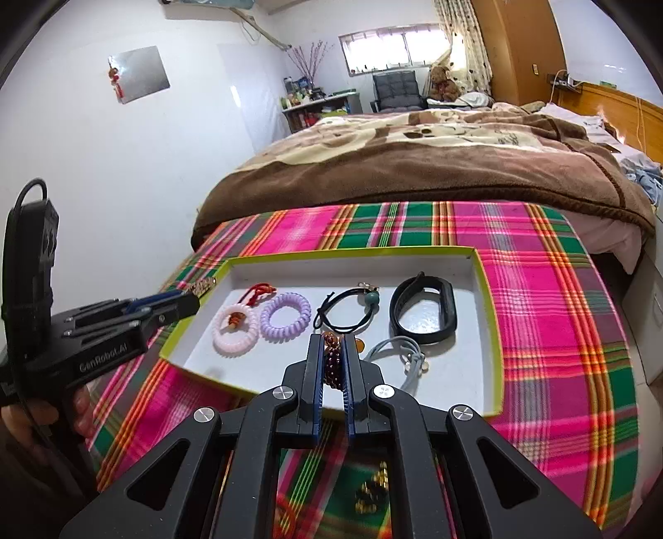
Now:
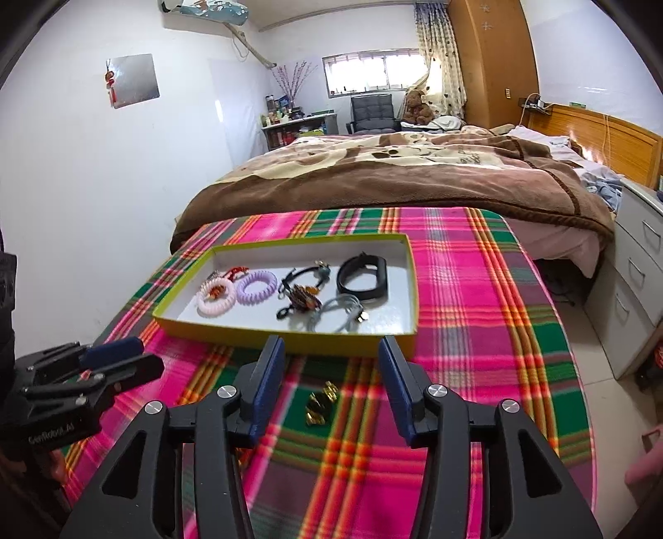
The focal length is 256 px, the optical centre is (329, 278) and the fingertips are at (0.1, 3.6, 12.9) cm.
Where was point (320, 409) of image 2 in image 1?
[372, 499]
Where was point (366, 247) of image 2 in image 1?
[425, 264]
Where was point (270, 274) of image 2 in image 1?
[301, 298]
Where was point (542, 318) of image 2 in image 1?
[617, 362]
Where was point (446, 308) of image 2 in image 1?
[523, 352]
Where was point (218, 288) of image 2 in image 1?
[238, 315]
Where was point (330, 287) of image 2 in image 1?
[380, 320]
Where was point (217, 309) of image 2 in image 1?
[238, 345]
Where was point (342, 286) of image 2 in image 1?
[397, 323]
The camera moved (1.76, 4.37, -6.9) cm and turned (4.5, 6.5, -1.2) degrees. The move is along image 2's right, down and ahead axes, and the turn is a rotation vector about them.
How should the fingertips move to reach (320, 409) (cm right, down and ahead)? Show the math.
Match in image 1: (372, 499)
Lens distortion: too large to triangulate
Depth ≈ 16.4 cm
Right of the camera ≈ -0.6 cm
Down from the camera ≈ 9.3 cm
Offset = (right, down, depth) − fingertips = (-0.6, 9.3, 16.4) − (0.1, 3.6, 12.9) = (-0.7, 5.7, 3.5) cm
Between the fingers? no
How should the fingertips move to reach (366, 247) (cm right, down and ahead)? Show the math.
Match in image 1: (425, 264)
Lens distortion: small
With the camera's turn undone = (425, 264) rotated by (-4.5, -6.5, 1.2) degrees = (393, 286)
Parallax in y = 286 − 247 = 39 px
Pixels from centre = 286 − 278 = 8 px
Depth = (focal length × move down − pixels from centre × move ahead) ÷ parallax = (256 × 4.37 − 8 × (-6.9)) ÷ 39 = (1118.72 − (-55.2)) ÷ 39 = 1173.92 ÷ 39 = 30.1 cm
Right of the camera = (x − centre x) × depth ÷ focal length = (366 − 329) × 30.1 ÷ 256 = 4.4 cm
Down from the camera = (y − centre y) × depth ÷ focal length = (247 − 278) × 30.1 ÷ 256 = -3.6 cm
Offset = (right, down, depth) − fingertips = (4.4, -3.6, 30.1) − (0.1, 3.6, 12.9) = (4.3, -7.2, 17.2) cm
Between the fingers? no
